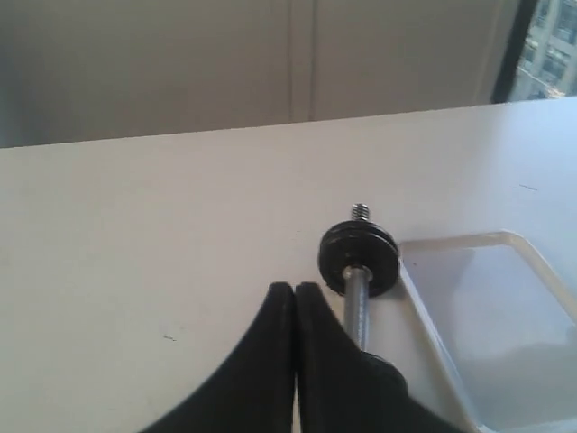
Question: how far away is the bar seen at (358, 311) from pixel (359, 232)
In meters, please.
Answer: 0.086 m.

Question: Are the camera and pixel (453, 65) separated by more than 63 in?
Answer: No.

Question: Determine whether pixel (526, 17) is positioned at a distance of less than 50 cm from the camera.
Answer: No.

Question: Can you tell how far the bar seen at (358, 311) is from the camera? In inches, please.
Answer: 17.4 in.

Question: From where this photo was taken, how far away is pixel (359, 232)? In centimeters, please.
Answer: 48.2 cm.

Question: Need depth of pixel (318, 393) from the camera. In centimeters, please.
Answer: 7.0 cm.

